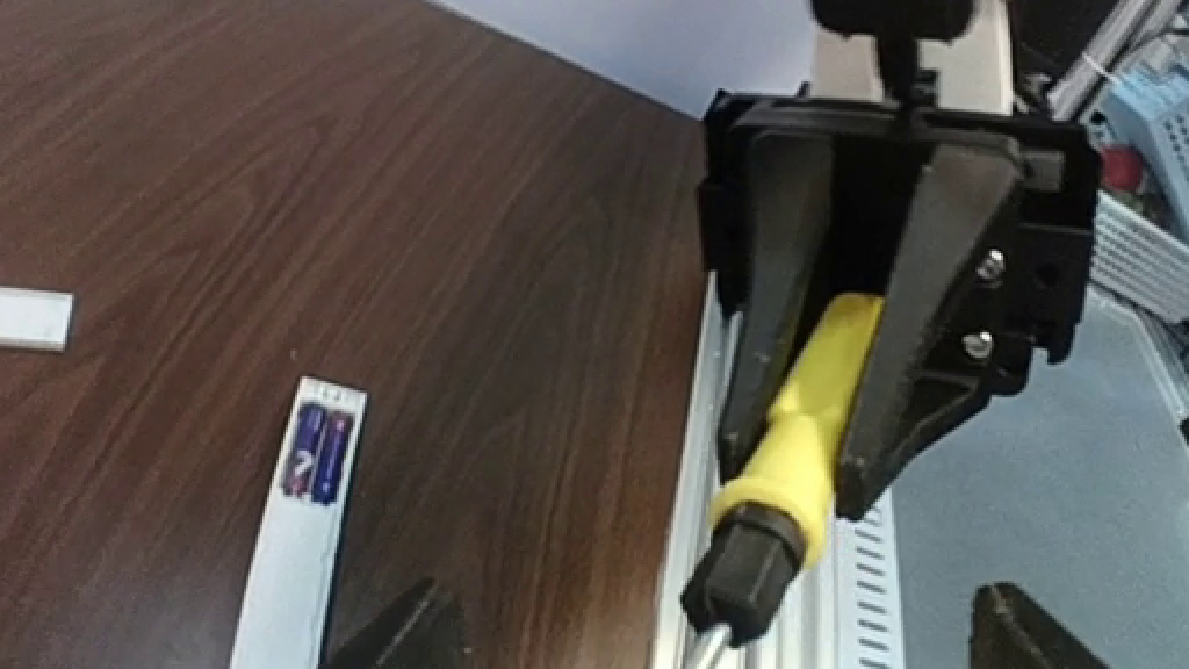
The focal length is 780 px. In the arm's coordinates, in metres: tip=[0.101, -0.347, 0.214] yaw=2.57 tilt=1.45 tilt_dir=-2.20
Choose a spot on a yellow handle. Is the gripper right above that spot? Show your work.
Yellow handle: at (788, 477)
Where the gripper would land: (716, 628)
Offset right in the picture ≈ 0.010 m
Offset up in the picture ≈ 0.027 m
Picture right, in the arm's axes = (cos(yaw), sin(yaw)) = (cos(2.57), sin(2.57)) = (-0.841, 0.541)
Picture up, in the arm's axes = (-sin(yaw), cos(yaw)) = (-0.541, -0.841)
Move = offset right × picture right + offset up × picture up = 0.010 × (-0.841, 0.541) + 0.027 × (-0.541, -0.841) = (-0.023, -0.017) m
Goal = tip + move = (0.101, -0.347) + (-0.023, -0.017) = (0.078, -0.364) m
Length of the move = √((-0.023)² + (-0.017)²) = 0.029 m
Lined up (within 0.02 m)? 0.029 ≥ 0.02, so no
